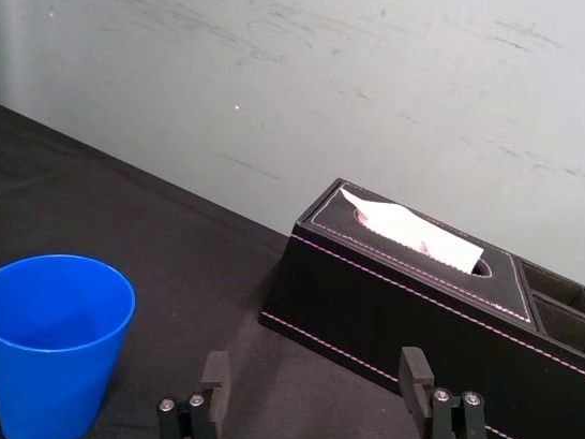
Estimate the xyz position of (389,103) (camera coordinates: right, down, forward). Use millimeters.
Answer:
(144, -172, 632)

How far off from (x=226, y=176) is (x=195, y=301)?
1.493 feet

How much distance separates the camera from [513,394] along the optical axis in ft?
0.936

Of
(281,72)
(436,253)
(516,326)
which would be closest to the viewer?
(516,326)

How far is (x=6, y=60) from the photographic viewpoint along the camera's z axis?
2.777ft

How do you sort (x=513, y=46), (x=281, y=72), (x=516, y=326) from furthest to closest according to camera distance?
(x=281, y=72)
(x=513, y=46)
(x=516, y=326)

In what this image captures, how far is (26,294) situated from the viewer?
203mm

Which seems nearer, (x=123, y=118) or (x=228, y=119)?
(x=228, y=119)

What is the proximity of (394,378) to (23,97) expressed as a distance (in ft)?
3.017

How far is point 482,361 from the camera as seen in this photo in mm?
284

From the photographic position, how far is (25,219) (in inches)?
13.88

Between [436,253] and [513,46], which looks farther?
[513,46]

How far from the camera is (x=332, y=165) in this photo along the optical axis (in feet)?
2.270

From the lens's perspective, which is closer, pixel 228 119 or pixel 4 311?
pixel 4 311

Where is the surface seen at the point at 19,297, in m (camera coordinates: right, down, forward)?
(-0.132, 0.038, 0.201)

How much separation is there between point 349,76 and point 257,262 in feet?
1.196

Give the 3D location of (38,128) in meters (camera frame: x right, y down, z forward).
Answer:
(-0.309, -0.111, 0.508)

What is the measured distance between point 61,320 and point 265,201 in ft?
1.785

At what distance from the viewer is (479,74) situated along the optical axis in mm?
581

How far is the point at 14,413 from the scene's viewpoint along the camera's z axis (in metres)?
0.184

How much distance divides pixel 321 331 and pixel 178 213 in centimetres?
20.7

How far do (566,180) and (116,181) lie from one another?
0.590m

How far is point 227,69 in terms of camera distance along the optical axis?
698mm
